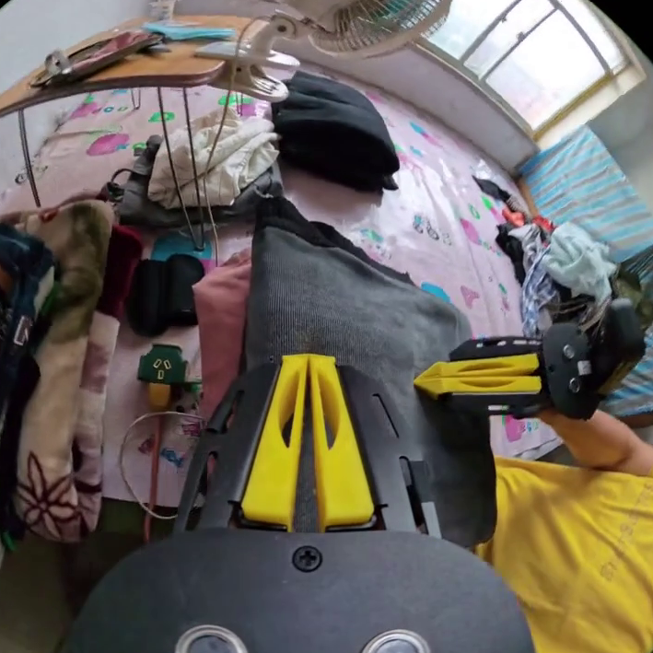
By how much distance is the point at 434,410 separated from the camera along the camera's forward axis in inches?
11.34

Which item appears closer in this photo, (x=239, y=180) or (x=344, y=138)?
(x=239, y=180)

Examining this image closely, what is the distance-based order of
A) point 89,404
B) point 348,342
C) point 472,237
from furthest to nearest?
point 472,237, point 89,404, point 348,342

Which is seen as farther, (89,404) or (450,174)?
(450,174)

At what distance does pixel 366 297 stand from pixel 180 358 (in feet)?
1.307

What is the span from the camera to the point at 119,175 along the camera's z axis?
533mm

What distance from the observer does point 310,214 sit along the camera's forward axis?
0.811 metres

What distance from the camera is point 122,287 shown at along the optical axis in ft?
1.526

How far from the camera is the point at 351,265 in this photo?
32.7 centimetres

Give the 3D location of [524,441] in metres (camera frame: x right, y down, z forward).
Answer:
(0.942, 0.488, 0.928)

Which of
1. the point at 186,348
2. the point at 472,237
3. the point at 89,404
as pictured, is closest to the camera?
the point at 89,404

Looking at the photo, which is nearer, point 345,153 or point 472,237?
point 345,153

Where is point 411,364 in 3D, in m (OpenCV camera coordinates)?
(0.099, 0.041, 0.290)

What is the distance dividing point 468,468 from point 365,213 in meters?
0.902

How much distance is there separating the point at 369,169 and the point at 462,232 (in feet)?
2.056

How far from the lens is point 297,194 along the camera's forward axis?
848mm

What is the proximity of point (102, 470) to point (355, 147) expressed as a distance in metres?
1.193

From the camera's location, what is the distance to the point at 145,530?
0.341 metres

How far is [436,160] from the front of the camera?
1453 millimetres

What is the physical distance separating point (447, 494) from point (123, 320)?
696 mm

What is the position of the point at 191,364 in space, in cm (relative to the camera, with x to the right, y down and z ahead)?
(-29.7, 7.7, 51.4)

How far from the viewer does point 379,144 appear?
804mm
